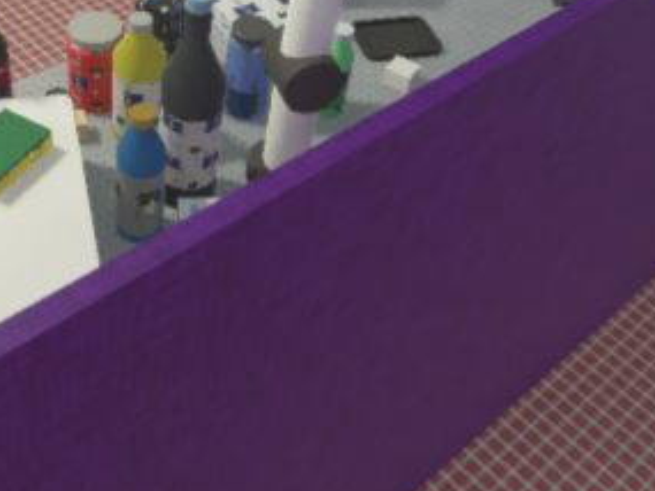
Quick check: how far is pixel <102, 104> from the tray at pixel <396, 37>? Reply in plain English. Approximately 0.51 meters.
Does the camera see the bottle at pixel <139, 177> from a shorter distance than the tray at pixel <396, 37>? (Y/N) Y
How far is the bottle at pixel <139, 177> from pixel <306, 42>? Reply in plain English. Straight line: 0.25 meters.
